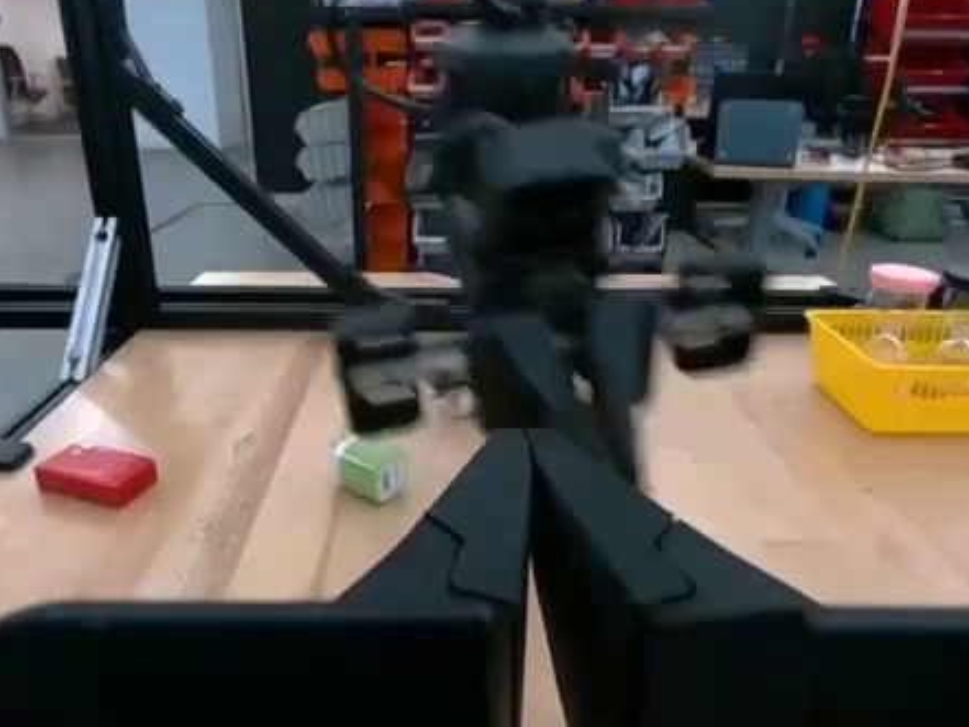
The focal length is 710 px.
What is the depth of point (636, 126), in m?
2.13
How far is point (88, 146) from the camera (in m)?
0.60
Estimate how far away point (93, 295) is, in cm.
59.6
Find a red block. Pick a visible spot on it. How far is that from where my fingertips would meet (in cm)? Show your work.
Where the fingertips would meet: pixel (522, 456), depth: about 10.9 cm
Red block: pixel (102, 475), depth: about 41.7 cm
Forward = object depth - fingertip depth = 41.7 - 10.9 = 30.8 cm
Right of the fingertips: about -21.8 cm
Down from the fingertips: about 6.4 cm
Distance = sqrt(forward^2 + right^2 + down^2) = sqrt(30.8^2 + (-21.8)^2 + 6.4^2) = 38.3 cm
